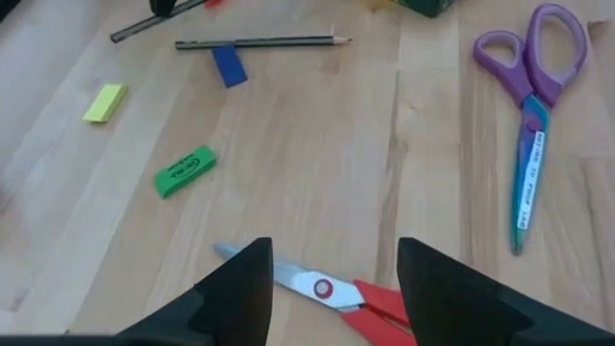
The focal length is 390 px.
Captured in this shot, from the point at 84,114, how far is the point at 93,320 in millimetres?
200

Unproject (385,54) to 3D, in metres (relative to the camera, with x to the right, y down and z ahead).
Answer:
(0.065, -0.099, 0.328)

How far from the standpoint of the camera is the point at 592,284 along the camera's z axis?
0.204 metres

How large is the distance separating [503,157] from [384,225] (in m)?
0.092

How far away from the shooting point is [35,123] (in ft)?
1.185

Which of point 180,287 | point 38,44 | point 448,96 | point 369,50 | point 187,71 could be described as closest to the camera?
point 180,287

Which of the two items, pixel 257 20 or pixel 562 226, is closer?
pixel 562 226

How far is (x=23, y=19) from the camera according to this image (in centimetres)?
47.6

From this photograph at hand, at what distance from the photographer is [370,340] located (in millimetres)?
202

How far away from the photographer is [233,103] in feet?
1.076

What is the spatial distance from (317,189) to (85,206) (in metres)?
0.181

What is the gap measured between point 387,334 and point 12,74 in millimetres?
459

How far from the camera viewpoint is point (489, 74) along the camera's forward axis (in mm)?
296

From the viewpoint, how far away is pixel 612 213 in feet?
0.731

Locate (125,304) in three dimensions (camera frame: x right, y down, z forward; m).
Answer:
(-0.118, 0.085, 0.244)

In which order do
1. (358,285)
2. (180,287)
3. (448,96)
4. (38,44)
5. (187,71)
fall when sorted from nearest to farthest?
(358,285) < (180,287) < (448,96) < (187,71) < (38,44)

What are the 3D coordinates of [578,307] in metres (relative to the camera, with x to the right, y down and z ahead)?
(0.141, 0.070, 0.199)

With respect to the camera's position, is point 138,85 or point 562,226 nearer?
point 562,226

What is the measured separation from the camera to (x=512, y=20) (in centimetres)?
32.4

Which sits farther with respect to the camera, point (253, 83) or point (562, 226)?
point (253, 83)

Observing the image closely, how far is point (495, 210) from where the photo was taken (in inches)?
9.30

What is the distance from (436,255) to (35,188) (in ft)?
1.115

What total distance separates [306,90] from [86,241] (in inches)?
8.01
